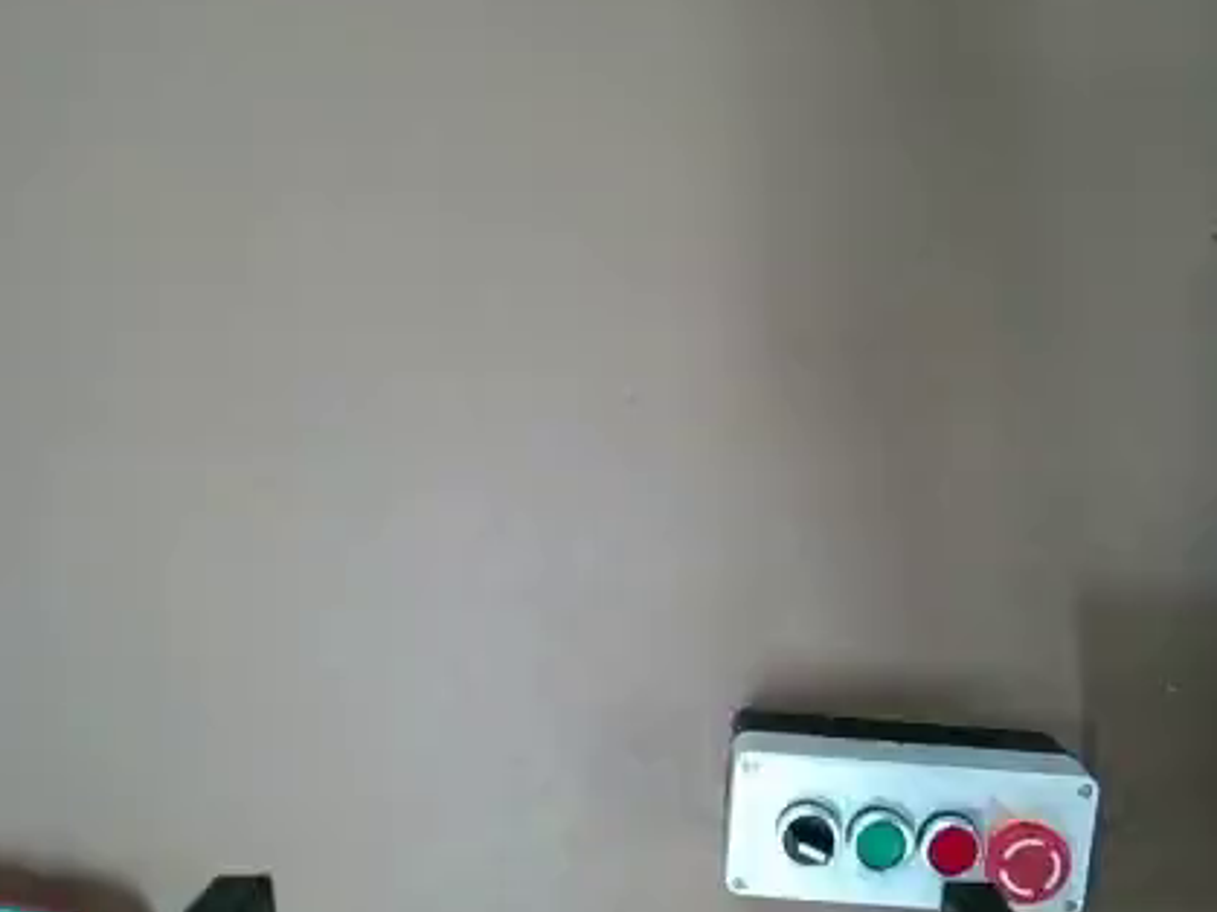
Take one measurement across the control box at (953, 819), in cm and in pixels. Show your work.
True span: about 17.3 cm
Endpoints: (727, 801), (1095, 831)
Apparent span = sqrt((1095 - 727)^2 + (831 - 801)^2) = 369 px
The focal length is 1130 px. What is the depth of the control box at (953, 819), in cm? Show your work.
Depth = focal length * true span / apparent span = 1130 * 17.3 / 369 = 53.0 cm
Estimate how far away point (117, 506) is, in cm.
58.1
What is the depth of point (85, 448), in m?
0.58
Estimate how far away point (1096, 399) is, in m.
0.57
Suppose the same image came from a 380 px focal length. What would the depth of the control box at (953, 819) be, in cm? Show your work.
Depth = focal length * true span / apparent span = 380 * 17.3 / 369 = 17.8 cm
